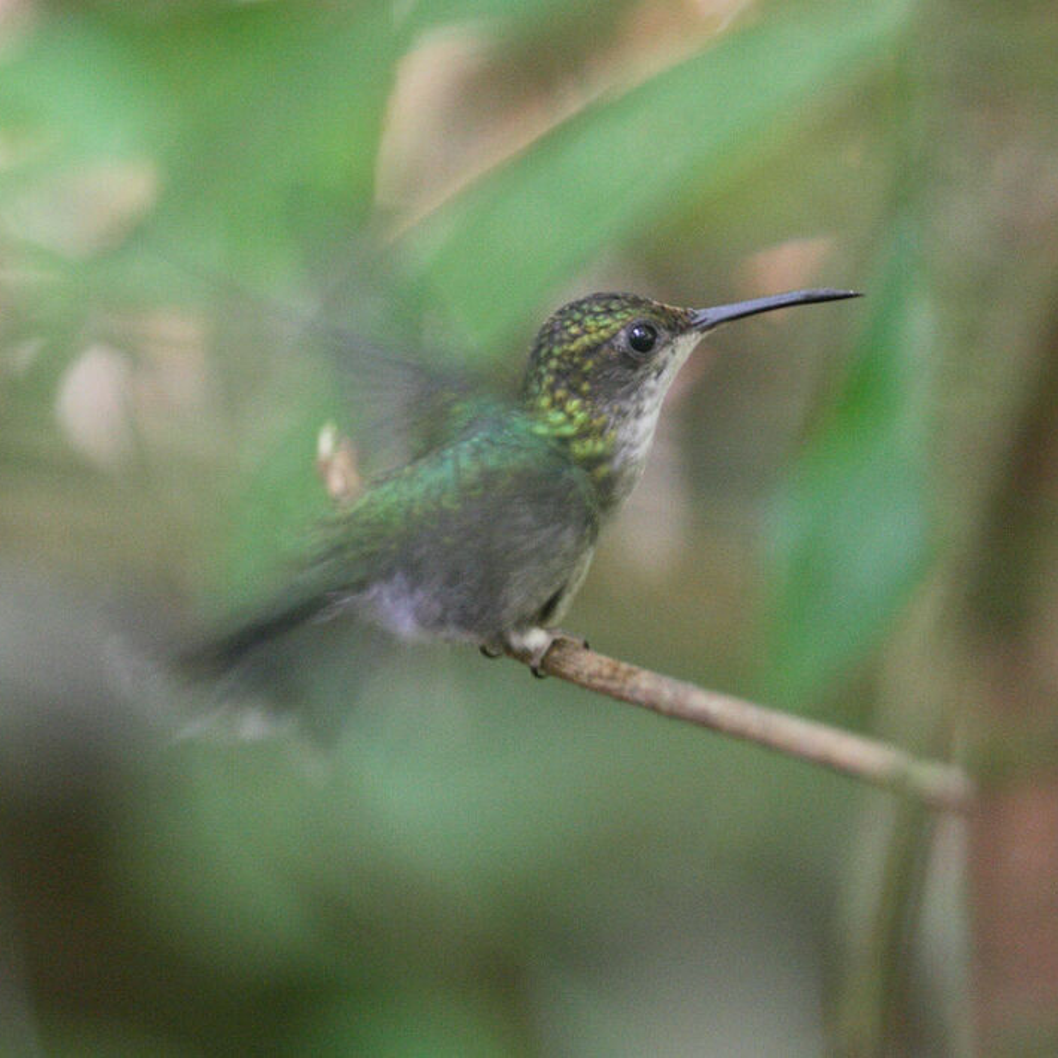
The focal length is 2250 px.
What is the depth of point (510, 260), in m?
0.297
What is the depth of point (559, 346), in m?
0.282
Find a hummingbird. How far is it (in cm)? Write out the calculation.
Position in the image: (502, 491)
Endpoints: (200, 669), (836, 289)
Span in the image = √((836 − 200)² + (669 − 289)²) = 741 px
Actual span ≈ 8.9 cm
Distance from the camera = focal length × actual span ÷ span in the image = 2250 × 8.9 ÷ 741 = 27.0 cm
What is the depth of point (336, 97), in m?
0.351
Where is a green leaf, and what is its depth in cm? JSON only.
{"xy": [642, 155], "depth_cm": 30.8}
